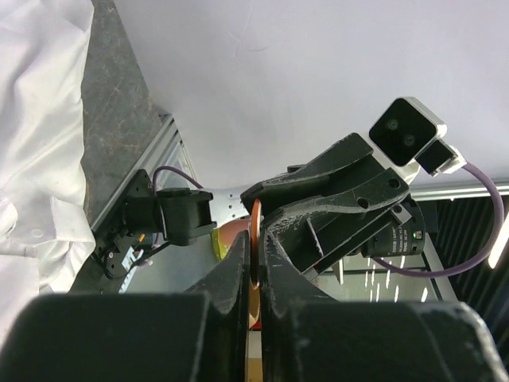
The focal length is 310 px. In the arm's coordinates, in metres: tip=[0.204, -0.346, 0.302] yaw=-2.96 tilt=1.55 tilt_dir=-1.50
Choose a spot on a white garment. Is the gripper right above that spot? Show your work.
White garment: at (44, 33)
Where the gripper would land: (255, 231)
Offset right in the picture ≈ 0.009 m (measured parallel to the ground, though from here the point appears left of the landing spot)
Offset up in the picture ≈ 0.294 m
Picture right, in the arm's axes = (cos(yaw), sin(yaw)) = (cos(-2.96), sin(-2.96)) = (-0.984, -0.181)
Picture up, in the arm's axes = (-sin(yaw), cos(yaw)) = (0.181, -0.984)
Move = offset right × picture right + offset up × picture up = 0.009 × (-0.984, -0.181) + 0.294 × (0.181, -0.984) = (0.044, -0.291) m
Target = tip + move = (0.204, -0.346) + (0.044, -0.291) = (0.248, -0.637) m
Distance to move = √(0.044² + (-0.291)²) = 0.294 m
Lined up (within 0.02 m)? 0.294 ≥ 0.02, so no
